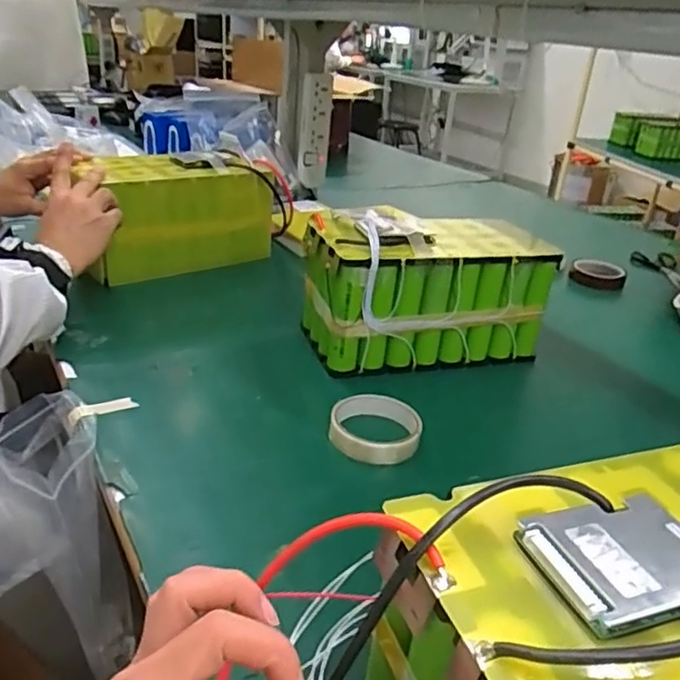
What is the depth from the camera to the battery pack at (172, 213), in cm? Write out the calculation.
Edge pixels: (77, 174), (253, 174)
Actual size across the view ~ 27.0 cm
Size in the image = 253 - 77 = 176 px
Focal length ~ 620 px
Distance from the camera = focal length * actual size / size in the image = 620 * 27.0 / 176 = 95.1 cm
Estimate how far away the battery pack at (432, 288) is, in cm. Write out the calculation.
Edge pixels: (304, 288), (551, 288)
Actual size across the view ~ 30.6 cm
Size in the image = 551 - 304 = 247 px
Distance from the camera = focal length * actual size / size in the image = 620 * 30.6 / 247 = 76.8 cm
